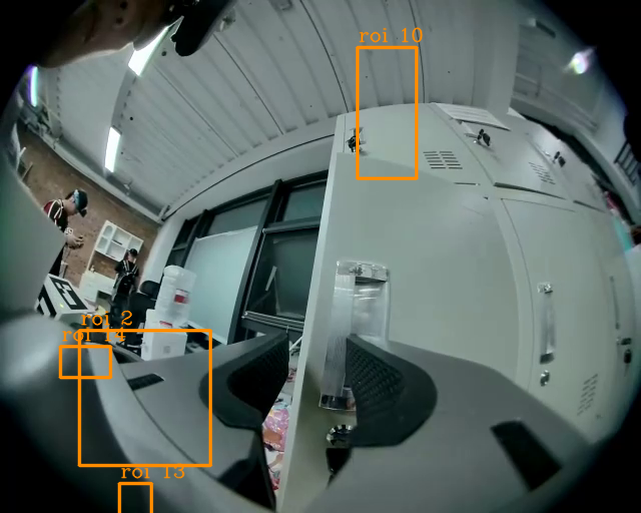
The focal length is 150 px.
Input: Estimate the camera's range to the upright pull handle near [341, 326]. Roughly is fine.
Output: ~0.1 m
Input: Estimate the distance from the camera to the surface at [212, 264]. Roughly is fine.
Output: ~1.7 m
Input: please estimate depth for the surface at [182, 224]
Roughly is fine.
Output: ~2.5 m
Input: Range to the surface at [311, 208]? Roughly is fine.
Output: ~1.5 m
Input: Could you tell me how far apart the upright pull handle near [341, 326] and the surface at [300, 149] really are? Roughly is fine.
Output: ~1.6 m
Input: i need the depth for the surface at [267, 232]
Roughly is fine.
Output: ~1.4 m
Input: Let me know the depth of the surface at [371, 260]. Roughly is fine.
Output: ~0.2 m
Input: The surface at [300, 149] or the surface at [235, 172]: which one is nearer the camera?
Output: the surface at [300, 149]
